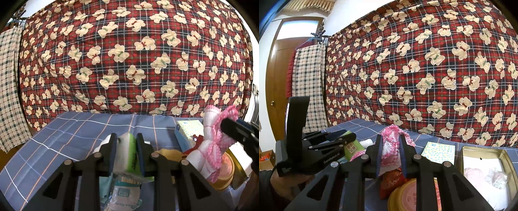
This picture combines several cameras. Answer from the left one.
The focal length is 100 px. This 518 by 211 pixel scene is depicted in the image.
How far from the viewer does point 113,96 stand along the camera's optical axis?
1.285 ft

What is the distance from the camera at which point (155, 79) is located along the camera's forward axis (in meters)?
0.347

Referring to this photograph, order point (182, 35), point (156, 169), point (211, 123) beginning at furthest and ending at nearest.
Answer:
point (182, 35)
point (211, 123)
point (156, 169)

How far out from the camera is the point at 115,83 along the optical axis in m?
0.367

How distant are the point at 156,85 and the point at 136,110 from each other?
0.134 meters

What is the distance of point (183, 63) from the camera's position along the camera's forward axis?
303mm

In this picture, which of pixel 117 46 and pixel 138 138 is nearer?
pixel 138 138

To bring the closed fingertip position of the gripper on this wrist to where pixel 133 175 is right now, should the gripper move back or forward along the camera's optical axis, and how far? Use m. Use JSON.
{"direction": "back", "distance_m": 0.043}

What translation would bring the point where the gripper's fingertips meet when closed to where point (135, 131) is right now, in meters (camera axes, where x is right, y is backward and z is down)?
(0.030, -0.191, 0.031)

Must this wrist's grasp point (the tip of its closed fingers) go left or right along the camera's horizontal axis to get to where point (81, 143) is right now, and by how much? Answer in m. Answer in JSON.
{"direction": "left", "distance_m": 0.131}

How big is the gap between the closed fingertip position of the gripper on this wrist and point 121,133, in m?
0.183

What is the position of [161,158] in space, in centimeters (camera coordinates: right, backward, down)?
(2.8, -7.1, 3.9)

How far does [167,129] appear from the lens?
1.079 ft

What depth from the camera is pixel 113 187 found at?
122 millimetres

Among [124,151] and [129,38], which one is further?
[129,38]

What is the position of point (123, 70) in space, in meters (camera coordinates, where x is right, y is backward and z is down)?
(-0.012, -0.339, -0.147)

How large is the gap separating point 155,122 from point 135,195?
292 millimetres

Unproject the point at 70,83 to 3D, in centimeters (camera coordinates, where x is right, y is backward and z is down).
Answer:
(-25.3, -37.8, -12.3)

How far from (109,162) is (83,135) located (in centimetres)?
25.5

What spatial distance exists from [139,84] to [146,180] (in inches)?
12.60

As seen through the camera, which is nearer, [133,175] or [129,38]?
[133,175]

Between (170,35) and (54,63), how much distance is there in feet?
1.681

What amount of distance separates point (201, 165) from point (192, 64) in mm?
382

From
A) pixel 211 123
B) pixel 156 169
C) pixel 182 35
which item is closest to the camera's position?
pixel 156 169

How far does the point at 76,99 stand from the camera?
43.5cm

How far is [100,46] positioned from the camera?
12.02 inches

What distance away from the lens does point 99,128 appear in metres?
0.333
